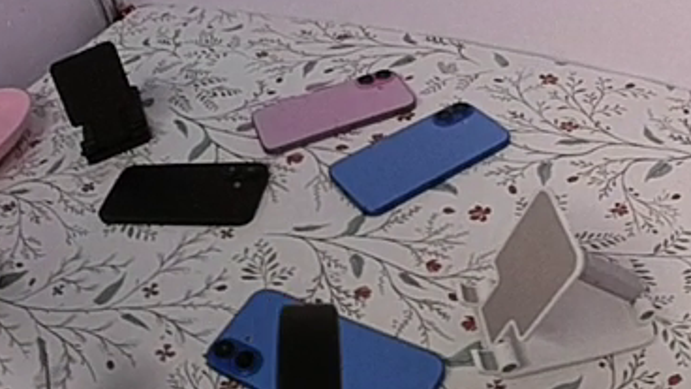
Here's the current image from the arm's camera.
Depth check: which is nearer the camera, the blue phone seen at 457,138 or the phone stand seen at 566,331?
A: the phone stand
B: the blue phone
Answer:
A: the phone stand
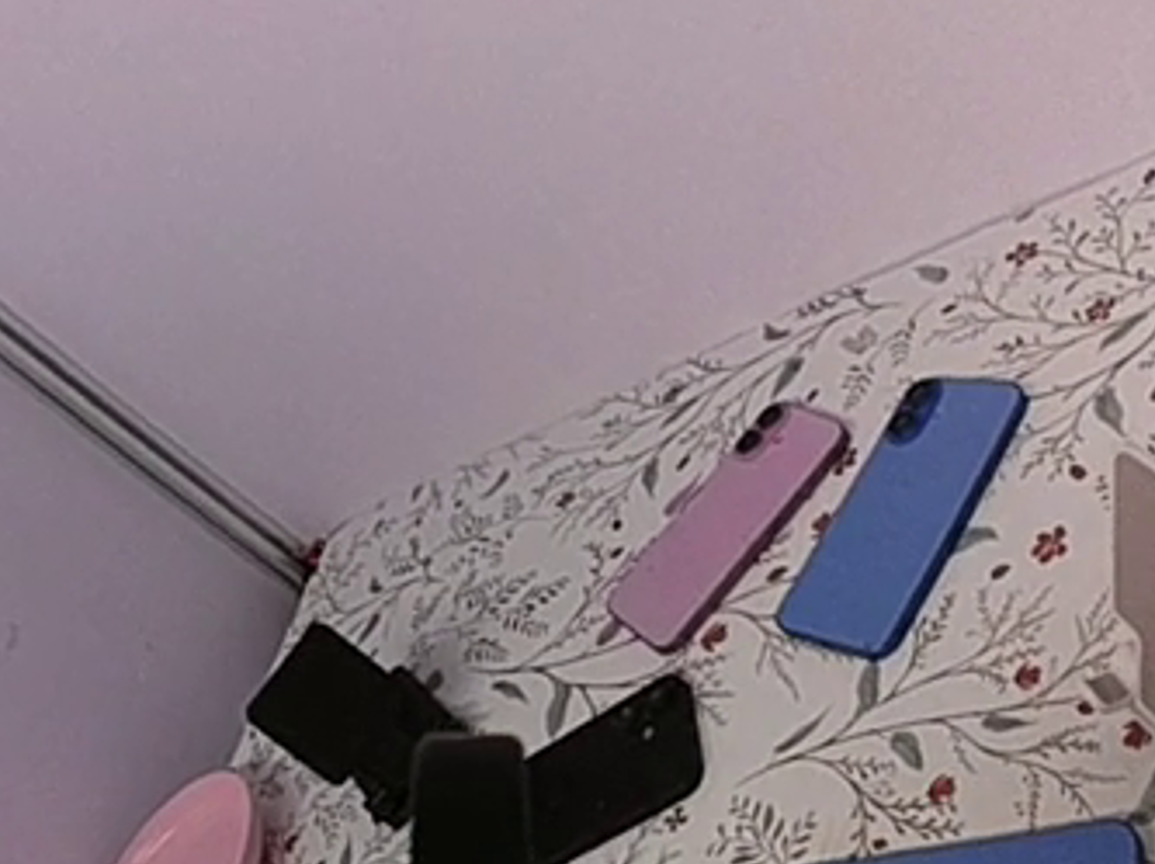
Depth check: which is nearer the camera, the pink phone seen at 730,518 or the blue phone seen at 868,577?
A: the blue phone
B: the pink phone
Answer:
A: the blue phone
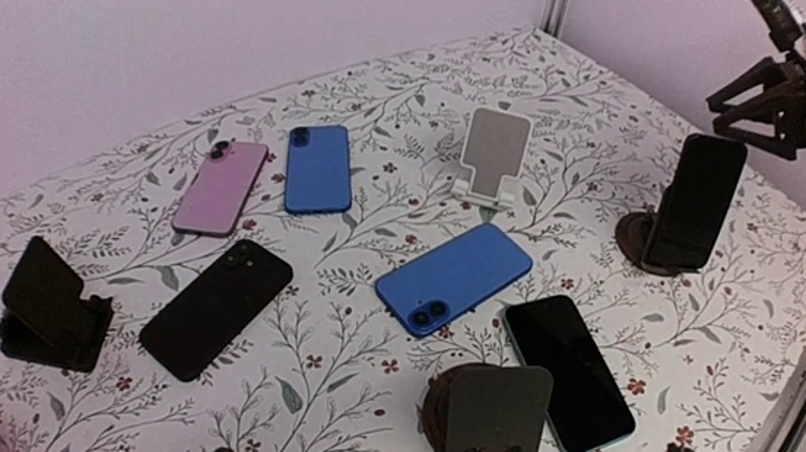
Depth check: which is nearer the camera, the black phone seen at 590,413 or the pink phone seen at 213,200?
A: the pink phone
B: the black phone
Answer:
B: the black phone
